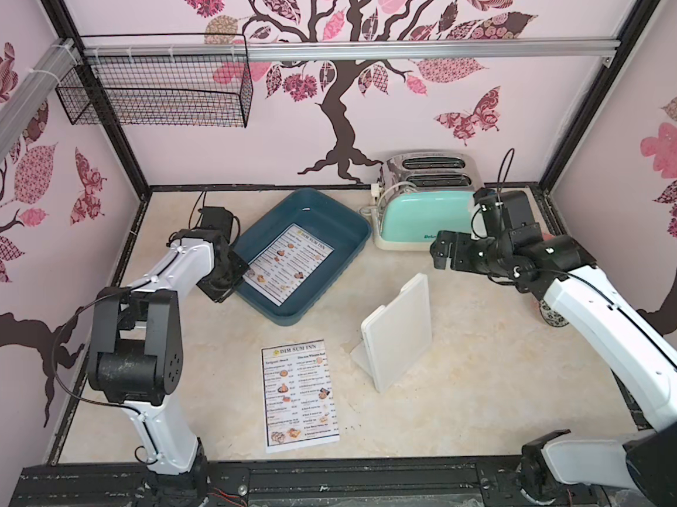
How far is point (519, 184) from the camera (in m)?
1.28
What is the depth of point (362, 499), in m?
0.74
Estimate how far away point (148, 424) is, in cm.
55.0
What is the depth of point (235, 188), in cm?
126.0
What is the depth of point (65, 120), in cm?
86.4
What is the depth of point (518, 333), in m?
0.95
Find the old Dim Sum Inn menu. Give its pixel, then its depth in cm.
(298, 390), 87.1 cm
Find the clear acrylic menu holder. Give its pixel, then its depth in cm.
(396, 335), 75.5 cm
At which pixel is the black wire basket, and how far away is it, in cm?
(154, 82), 96.7 cm
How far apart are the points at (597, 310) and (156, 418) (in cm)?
55.1
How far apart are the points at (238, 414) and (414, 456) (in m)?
0.35
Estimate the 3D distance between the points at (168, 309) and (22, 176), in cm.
51.1
